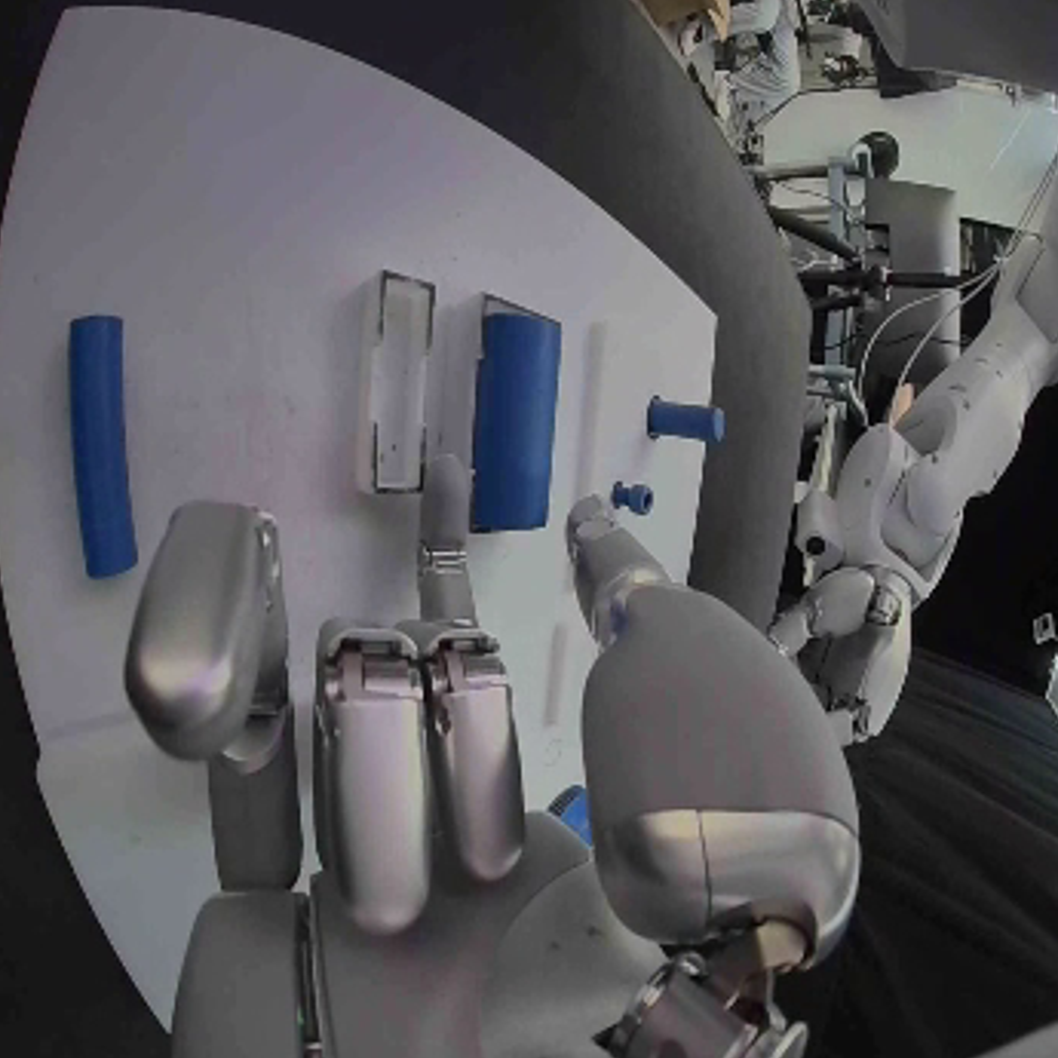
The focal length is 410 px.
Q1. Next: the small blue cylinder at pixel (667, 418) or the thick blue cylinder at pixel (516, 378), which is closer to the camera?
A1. the thick blue cylinder

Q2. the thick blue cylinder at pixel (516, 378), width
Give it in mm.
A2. 26 mm

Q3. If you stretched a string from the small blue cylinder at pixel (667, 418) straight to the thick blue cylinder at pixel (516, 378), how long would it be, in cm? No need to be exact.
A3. 12 cm

